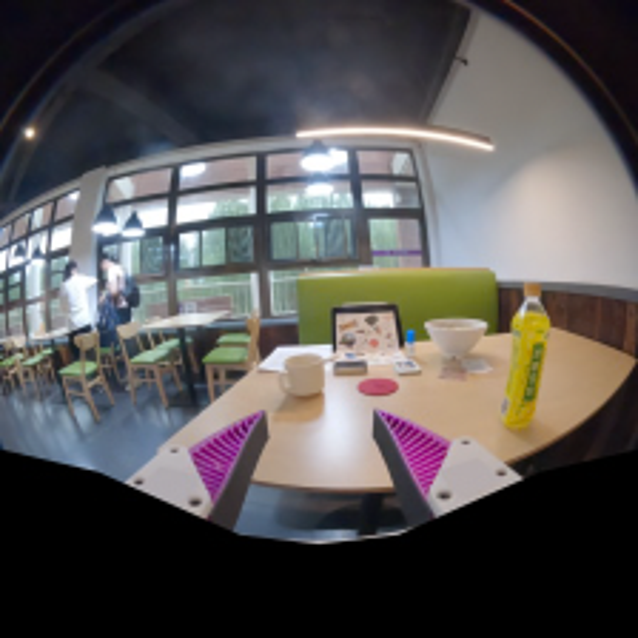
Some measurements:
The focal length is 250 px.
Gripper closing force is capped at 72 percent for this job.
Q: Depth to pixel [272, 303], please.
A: about 349 centimeters
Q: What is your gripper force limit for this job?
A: 72 percent
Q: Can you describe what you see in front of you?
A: My two gripper fingers point toward a wooden table in a café-like room, with a mug, a bowl, a drink bottle and a few other items on it, and more tables and chairs by the windows.
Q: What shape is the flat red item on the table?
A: It is round, like a disc.
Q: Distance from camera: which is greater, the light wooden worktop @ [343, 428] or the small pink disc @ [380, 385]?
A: the small pink disc
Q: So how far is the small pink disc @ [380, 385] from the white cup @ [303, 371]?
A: about 18 centimeters
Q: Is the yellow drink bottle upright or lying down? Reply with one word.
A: Upright
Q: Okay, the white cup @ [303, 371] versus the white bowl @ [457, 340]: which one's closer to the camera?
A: the white cup
